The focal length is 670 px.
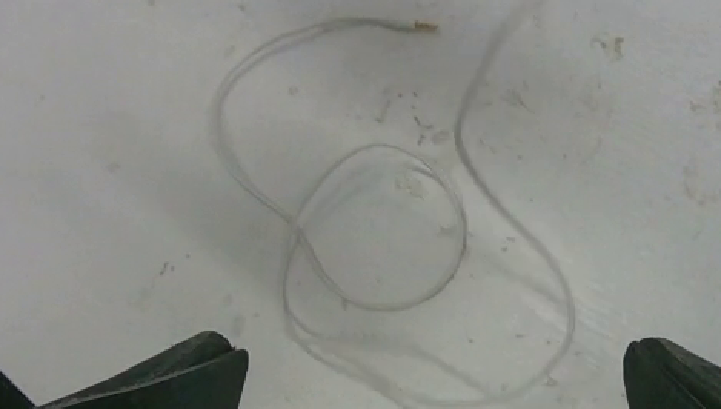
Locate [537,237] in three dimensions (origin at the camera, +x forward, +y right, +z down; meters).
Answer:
(0.338, 0.092, 0.017)

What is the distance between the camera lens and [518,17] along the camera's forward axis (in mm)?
386

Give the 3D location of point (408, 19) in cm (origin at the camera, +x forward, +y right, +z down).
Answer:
(41.2, 3.0, -11.1)

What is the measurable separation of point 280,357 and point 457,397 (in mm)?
100

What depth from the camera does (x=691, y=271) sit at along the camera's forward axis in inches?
12.02

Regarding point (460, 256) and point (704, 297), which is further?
point (460, 256)

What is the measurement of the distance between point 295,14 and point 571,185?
0.688 ft

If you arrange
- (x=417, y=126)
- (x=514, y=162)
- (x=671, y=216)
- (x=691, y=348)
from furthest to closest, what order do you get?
(x=417, y=126) → (x=514, y=162) → (x=671, y=216) → (x=691, y=348)

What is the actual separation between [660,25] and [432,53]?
0.128 meters

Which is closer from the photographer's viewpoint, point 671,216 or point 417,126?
point 671,216

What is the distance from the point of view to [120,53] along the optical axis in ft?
1.573

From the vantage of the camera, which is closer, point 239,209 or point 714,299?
point 714,299

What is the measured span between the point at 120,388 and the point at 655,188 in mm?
289

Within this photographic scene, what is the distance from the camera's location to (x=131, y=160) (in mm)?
444

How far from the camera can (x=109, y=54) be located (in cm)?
48.2

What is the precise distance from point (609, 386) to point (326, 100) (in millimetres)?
230

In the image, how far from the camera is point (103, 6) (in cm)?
50.0

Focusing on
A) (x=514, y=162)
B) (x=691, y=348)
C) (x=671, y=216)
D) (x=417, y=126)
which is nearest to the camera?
(x=691, y=348)

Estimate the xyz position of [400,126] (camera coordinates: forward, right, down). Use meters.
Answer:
(0.388, 0.024, -0.044)

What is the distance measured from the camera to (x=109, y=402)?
101 millimetres

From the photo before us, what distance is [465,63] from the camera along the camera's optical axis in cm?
38.8

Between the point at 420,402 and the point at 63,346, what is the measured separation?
8.75 inches

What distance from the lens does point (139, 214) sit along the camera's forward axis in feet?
1.404
